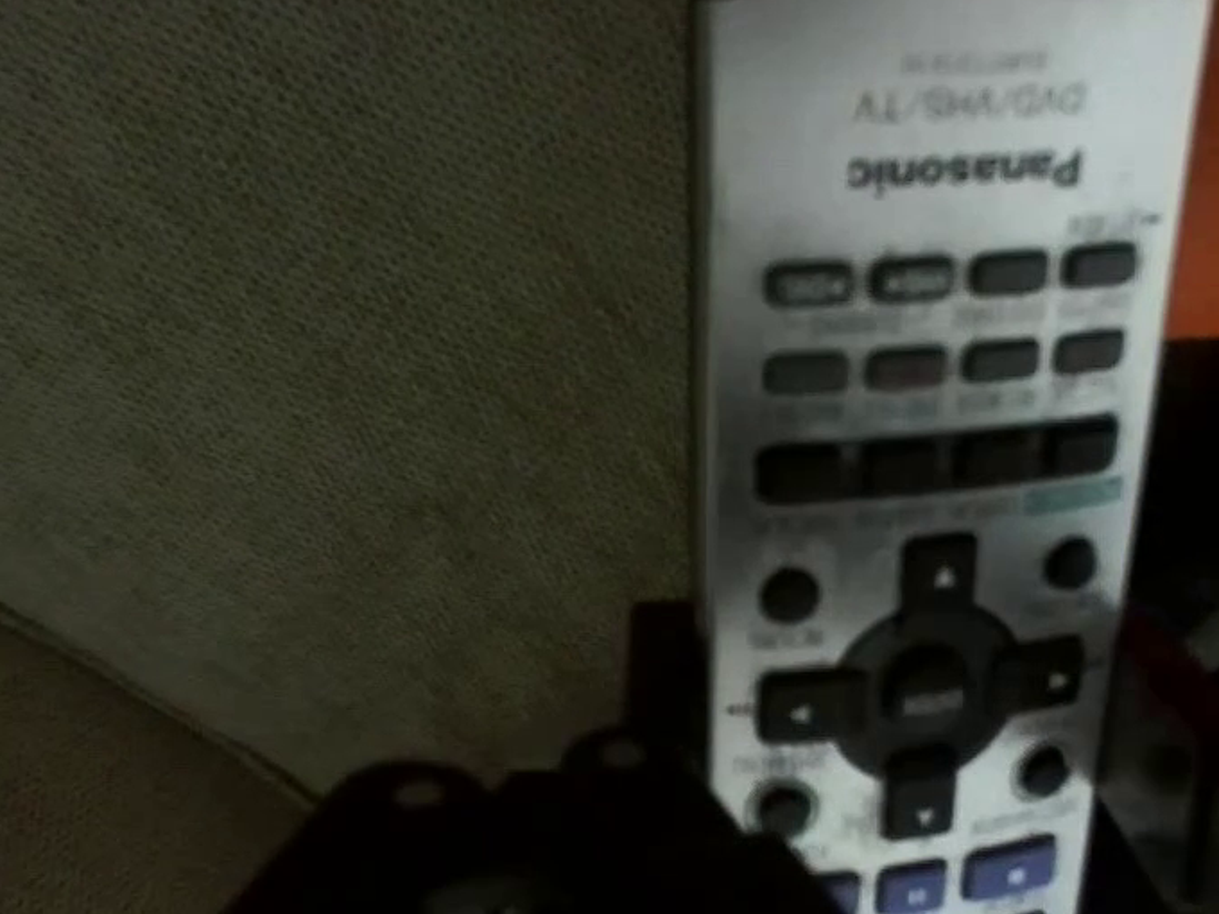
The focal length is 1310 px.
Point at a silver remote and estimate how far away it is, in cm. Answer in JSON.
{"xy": [945, 104], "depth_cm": 12.4}
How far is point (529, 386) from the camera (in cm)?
34.5
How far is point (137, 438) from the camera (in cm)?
34.6
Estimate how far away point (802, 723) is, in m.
0.147
